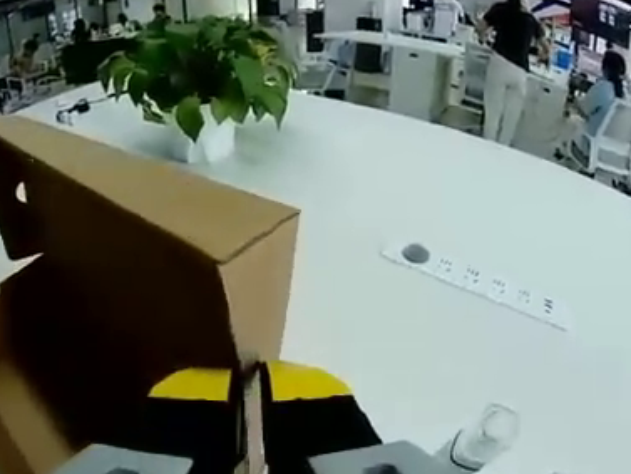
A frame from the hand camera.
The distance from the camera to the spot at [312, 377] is 9.9 cm.
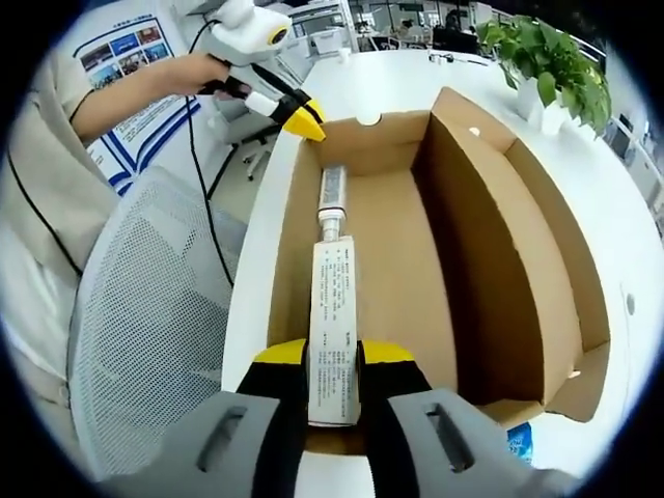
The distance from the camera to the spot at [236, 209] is 154.6 cm.
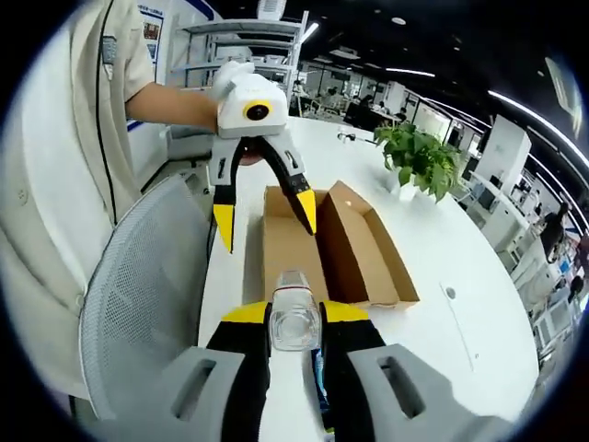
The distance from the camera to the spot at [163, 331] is 21.1 cm.
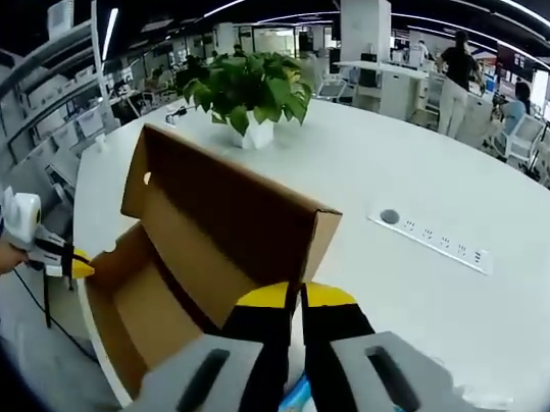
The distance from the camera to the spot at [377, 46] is 350.6 cm.
